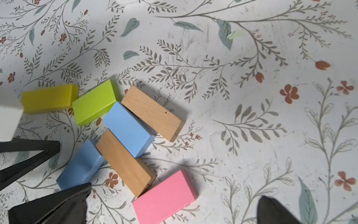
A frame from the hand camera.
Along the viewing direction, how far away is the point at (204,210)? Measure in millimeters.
223 millimetres

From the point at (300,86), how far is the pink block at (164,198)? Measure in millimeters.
168 millimetres

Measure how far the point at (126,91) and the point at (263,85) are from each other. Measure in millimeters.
162 millimetres

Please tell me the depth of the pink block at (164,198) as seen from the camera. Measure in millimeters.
221 millimetres

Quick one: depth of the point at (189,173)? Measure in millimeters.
233 millimetres

